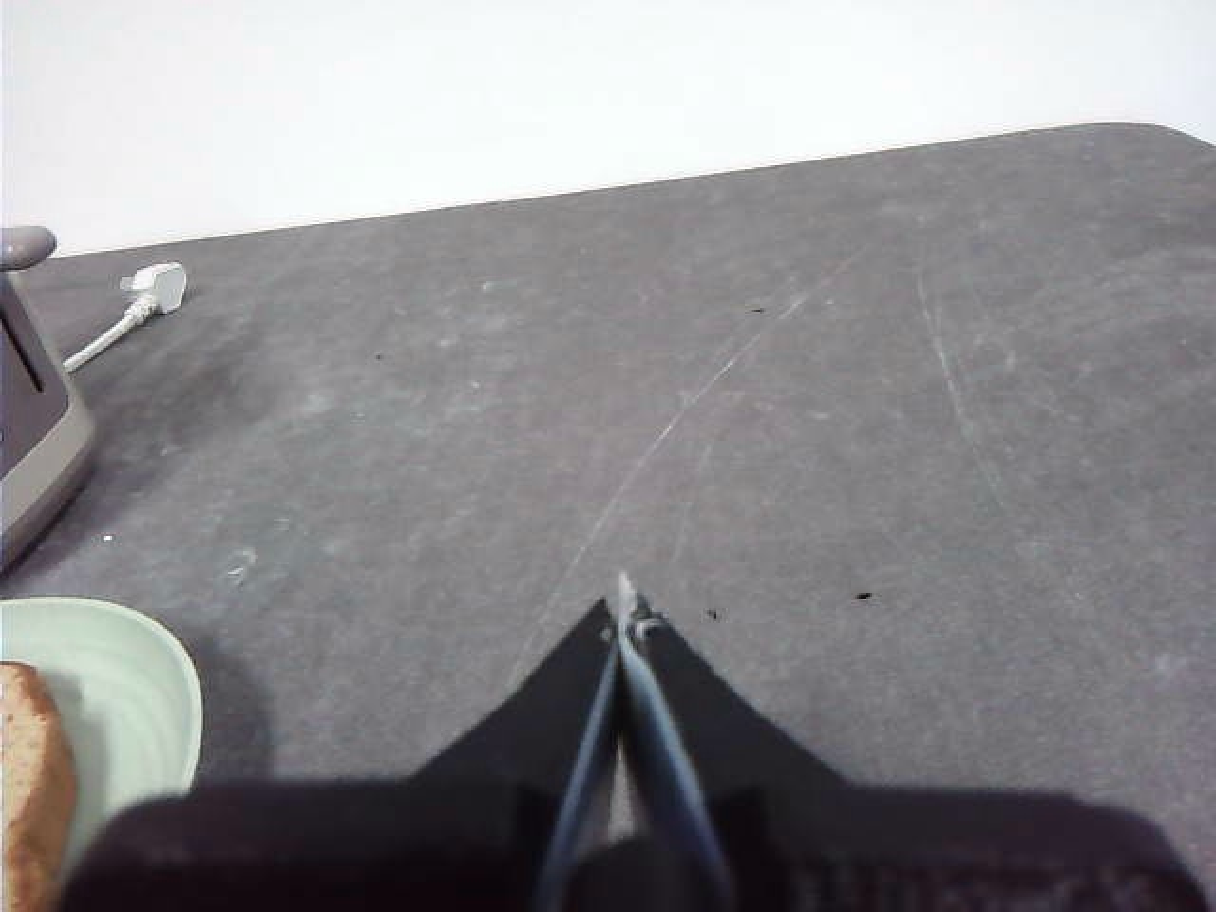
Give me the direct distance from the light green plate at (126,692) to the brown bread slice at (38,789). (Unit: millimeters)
I get 49 mm.

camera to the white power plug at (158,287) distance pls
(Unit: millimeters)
It's about 604 mm away.

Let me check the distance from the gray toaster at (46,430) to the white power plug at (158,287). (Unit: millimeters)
257 mm or so.

